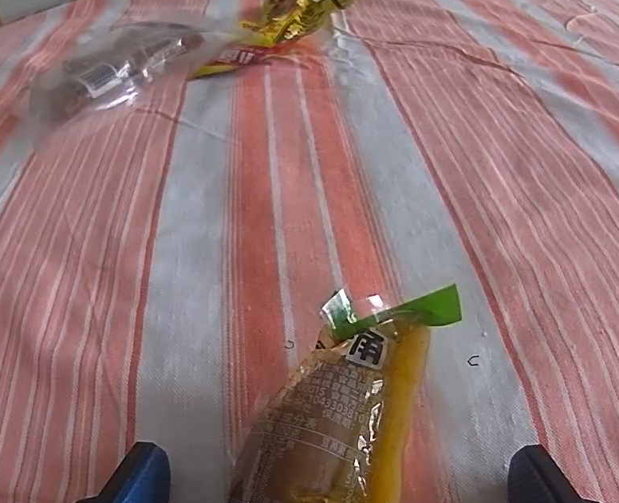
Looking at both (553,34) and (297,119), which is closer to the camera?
(297,119)

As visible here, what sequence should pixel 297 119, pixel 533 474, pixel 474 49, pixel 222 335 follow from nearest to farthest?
1. pixel 533 474
2. pixel 222 335
3. pixel 297 119
4. pixel 474 49

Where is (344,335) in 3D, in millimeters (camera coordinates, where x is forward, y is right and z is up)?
(100, 7, -17)

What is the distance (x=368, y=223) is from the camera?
6.76 inches

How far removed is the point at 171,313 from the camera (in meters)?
0.147

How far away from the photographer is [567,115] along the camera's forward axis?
230 mm

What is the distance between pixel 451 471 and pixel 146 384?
0.282 feet

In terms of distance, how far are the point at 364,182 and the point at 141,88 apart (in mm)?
147

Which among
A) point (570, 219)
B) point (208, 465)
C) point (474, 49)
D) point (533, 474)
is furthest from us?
point (474, 49)

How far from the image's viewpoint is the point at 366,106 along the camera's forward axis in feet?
0.759

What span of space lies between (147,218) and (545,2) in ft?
1.411

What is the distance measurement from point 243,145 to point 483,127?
0.366 feet

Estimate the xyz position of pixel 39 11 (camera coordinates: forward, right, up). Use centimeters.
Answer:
(223.4, -151.9, 140.3)

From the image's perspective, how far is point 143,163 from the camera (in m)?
0.208

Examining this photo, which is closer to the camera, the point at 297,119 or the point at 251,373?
the point at 251,373

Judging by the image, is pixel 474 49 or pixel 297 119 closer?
pixel 297 119

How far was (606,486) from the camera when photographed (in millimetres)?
99

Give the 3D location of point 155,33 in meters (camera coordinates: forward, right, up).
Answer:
(0.259, -0.091, 0.130)

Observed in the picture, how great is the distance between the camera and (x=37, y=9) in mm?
2227

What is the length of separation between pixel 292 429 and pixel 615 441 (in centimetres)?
9.3

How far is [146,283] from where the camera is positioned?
0.157m

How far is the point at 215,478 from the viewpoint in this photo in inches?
4.32

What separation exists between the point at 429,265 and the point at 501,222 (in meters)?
0.037
